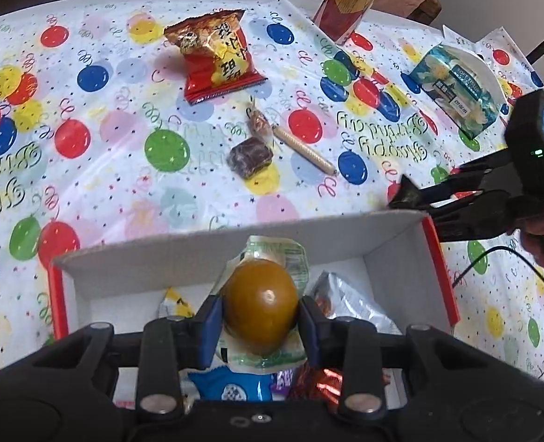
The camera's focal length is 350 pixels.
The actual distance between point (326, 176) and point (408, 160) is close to 14.2 cm.
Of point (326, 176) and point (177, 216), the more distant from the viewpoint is point (326, 176).
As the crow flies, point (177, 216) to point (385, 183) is 25.0 cm.
